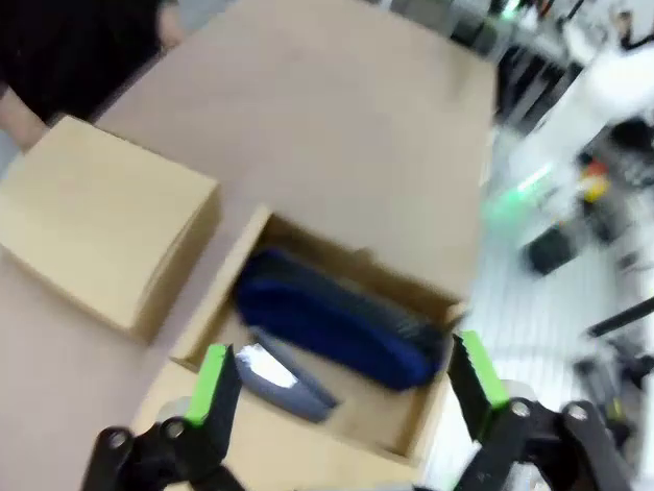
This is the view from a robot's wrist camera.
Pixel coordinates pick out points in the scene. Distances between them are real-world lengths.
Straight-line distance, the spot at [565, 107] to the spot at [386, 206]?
462 millimeters
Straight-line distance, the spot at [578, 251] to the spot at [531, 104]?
1477 millimeters
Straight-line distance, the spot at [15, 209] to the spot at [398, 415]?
489 millimeters
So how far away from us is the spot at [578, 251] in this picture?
639 millimeters
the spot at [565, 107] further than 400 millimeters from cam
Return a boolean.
true
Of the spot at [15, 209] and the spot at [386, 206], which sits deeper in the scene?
the spot at [386, 206]
